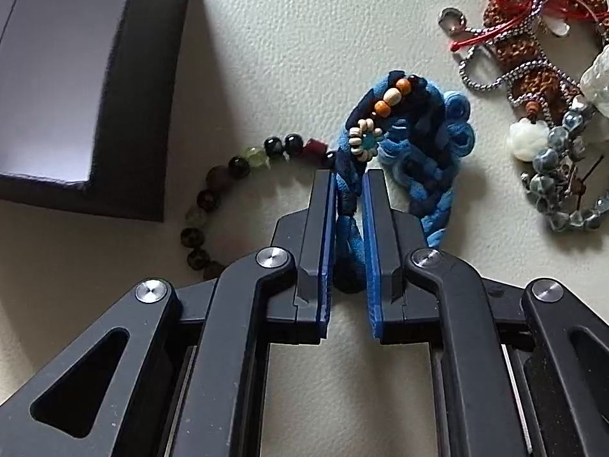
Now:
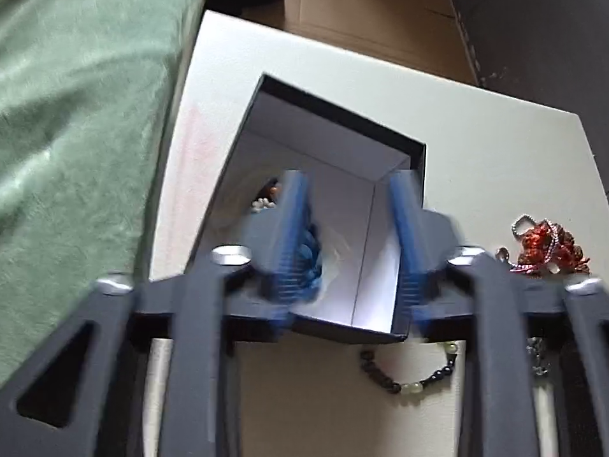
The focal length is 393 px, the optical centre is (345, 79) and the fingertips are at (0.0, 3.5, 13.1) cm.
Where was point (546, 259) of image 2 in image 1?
[533, 10]
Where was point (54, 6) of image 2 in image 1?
out of view
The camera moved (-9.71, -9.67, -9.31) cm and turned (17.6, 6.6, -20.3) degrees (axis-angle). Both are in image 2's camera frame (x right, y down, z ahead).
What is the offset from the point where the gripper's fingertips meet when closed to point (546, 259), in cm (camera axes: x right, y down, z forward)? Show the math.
Same point in image 1: (533, 10)
Lens distortion: too large to triangulate
Depth ≈ 25.9 cm
Right of the camera ≈ 15.9 cm
Down from the camera ≈ 14.3 cm
From the fingertips = (right, down, depth) - fingertips = (15.9, 14.3, 25.9) - (0.0, 3.5, 13.1) = (15.9, 10.8, 12.8) cm
Is that point where the fingertips would close? no
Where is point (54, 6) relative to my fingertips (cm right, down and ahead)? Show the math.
Same point in image 1: out of view, so can't triangulate
Depth ≈ 22.7 cm
Right of the camera ≈ -21.4 cm
Down from the camera ≈ -5.4 cm
From the fingertips = (right, down, depth) - fingertips = (-21.4, -5.4, 22.7) - (0.0, 3.5, 13.1) = (-21.4, -8.9, 9.6) cm
Is that point where the fingertips would close? no
